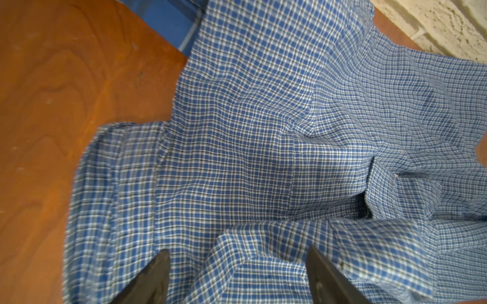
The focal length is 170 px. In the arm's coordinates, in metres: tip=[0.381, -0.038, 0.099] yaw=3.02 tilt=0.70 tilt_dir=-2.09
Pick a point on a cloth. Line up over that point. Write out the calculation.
Cloth: pixel (320, 136)
Where the gripper would land: (214, 227)
Error right in the image ≈ 0.137 m
Error up in the image ≈ 0.095 m
Image right, in the arm's axes = (cos(yaw), sin(yaw)) = (cos(3.02), sin(3.02)) = (-0.993, 0.121)
Image up, in the arm's axes = (-sin(yaw), cos(yaw)) = (-0.121, -0.993)
Move = error right × image right + error up × image up = 0.137 × (-0.993, 0.121) + 0.095 × (-0.121, -0.993) = (-0.148, -0.078) m
Goal = tip + move = (0.381, -0.038) + (-0.148, -0.078) = (0.233, -0.116) m
Length of the move = √((-0.148)² + (-0.078)²) = 0.167 m
Lined up to begin with (within 0.02 m)? 0.167 ≥ 0.02, so no
